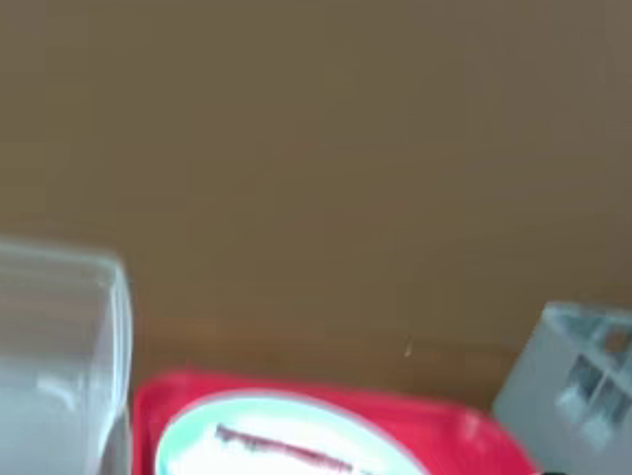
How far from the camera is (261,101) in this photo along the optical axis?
602mm

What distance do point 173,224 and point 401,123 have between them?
217mm

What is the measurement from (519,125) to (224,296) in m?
0.306

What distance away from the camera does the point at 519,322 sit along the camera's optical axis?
2.514 feet

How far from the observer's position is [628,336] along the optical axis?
668mm

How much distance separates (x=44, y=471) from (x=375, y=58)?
424 millimetres

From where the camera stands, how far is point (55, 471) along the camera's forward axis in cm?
35.7

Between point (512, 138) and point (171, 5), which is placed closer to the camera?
point (171, 5)

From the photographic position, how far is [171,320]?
64.0cm

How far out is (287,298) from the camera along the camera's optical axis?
2.237 feet

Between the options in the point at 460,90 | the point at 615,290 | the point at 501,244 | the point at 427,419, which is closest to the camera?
the point at 427,419

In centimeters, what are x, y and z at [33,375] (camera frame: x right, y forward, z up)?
(-20.4, 48.5, -10.0)

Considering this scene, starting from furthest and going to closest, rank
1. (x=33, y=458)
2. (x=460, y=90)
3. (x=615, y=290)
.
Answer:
(x=615, y=290), (x=460, y=90), (x=33, y=458)

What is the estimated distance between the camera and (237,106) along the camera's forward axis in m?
0.597

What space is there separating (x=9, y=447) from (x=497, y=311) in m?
0.540

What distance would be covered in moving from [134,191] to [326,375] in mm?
232

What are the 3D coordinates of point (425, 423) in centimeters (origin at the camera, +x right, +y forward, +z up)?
(8.4, 58.9, -14.9)

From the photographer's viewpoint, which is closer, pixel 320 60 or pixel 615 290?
pixel 320 60

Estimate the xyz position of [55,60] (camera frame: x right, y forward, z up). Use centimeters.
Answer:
(-20.6, 54.1, 14.1)

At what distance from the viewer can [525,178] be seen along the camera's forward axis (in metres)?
0.702

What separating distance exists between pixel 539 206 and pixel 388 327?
18.1 cm

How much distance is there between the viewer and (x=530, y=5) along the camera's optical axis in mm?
636

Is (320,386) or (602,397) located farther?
(320,386)
